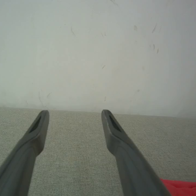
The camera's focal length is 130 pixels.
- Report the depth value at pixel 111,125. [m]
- 0.084 metres.
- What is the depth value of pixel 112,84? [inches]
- 20.6 inches.
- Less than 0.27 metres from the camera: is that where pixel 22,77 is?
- Nope.
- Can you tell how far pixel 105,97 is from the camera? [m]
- 0.544 metres.
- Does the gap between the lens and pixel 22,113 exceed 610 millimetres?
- Nope.
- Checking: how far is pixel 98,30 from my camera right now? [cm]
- 42.6 centimetres.
